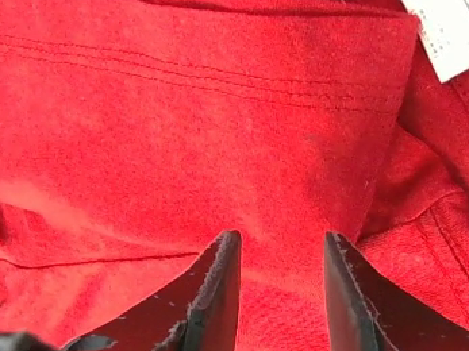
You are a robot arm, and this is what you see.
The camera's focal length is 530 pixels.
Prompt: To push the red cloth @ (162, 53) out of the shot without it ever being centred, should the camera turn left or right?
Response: Right

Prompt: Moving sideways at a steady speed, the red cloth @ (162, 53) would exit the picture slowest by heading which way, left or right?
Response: Right

